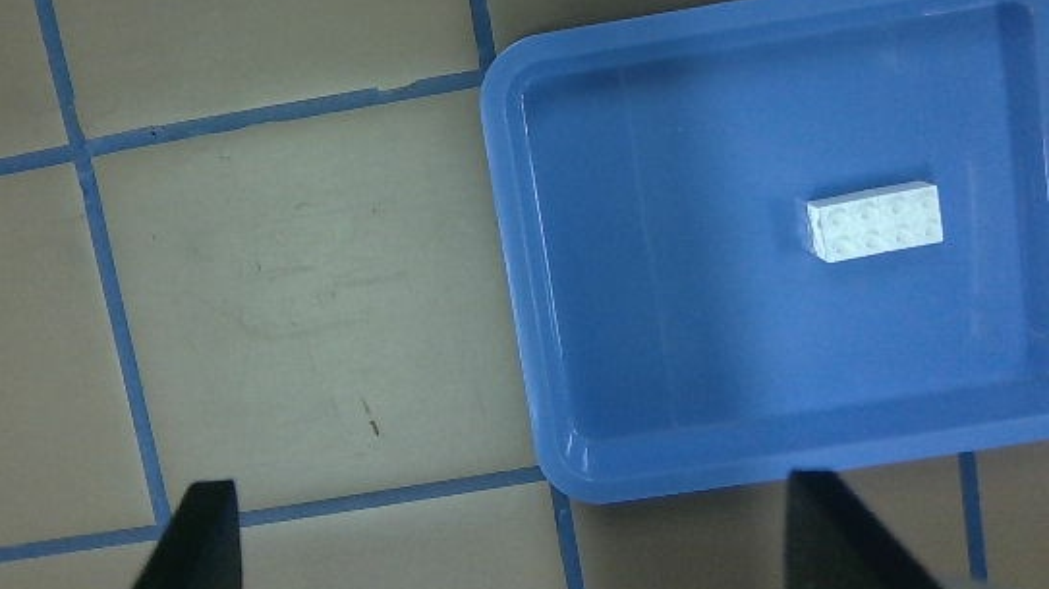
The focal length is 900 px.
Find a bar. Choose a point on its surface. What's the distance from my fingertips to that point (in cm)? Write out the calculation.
Where the fingertips would meet: at (505, 494), depth: about 16.0 cm
Bar: at (874, 223), depth: about 48.8 cm
Forward = object depth - fingertip depth = 48.8 - 16.0 = 32.8 cm
Right of the fingertips: about 22.6 cm
Down from the fingertips: about -3.1 cm
Total distance = sqrt(forward^2 + right^2 + down^2) = sqrt(32.8^2 + 22.6^2 + (-3.1)^2) = 40.0 cm
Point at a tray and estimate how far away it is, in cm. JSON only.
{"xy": [663, 325], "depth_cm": 52.1}
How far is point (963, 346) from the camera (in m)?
0.516
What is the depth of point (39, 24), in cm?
51.0
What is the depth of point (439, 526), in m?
0.543
